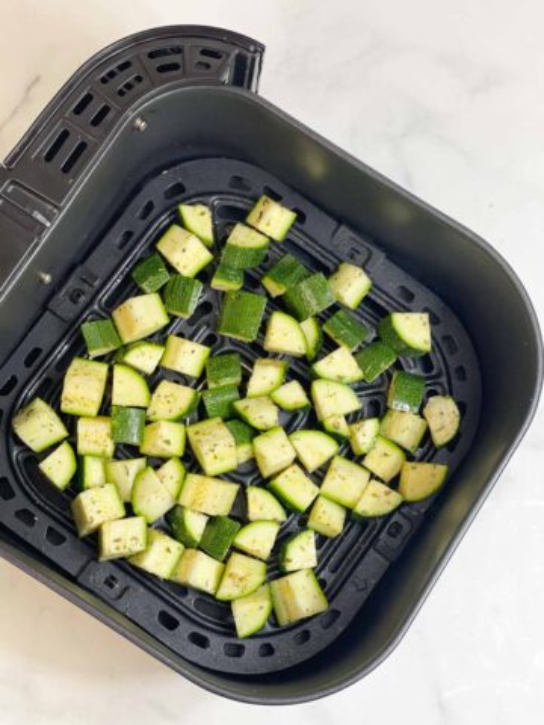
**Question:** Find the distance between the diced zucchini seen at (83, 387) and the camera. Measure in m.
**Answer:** about 0.642 m

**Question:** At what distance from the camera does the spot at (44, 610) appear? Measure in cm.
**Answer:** about 66.9 cm

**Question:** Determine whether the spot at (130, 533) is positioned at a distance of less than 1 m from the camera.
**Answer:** yes

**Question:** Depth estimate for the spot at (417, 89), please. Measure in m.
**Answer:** about 0.723 m

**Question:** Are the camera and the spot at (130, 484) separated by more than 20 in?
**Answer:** yes

